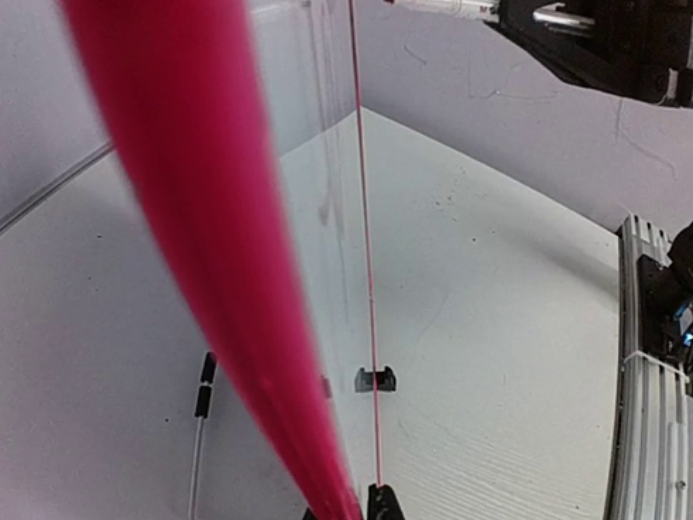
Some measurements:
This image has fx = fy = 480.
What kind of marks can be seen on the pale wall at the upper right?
Thin, curved scuff lines
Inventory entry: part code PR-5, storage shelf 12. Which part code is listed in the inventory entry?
The part code listed is PR-5.
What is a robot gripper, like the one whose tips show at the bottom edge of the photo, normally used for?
It is normally used for grasping and holding objects.
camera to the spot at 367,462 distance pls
37.7 cm
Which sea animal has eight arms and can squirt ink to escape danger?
The octopus has eight arms and can squirt ink.
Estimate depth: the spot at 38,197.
47.7 cm
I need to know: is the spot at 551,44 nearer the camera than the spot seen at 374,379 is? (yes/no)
Yes
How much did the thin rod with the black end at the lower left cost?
The photo can't tell us what the rod cost.
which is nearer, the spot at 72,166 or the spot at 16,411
The spot at 16,411
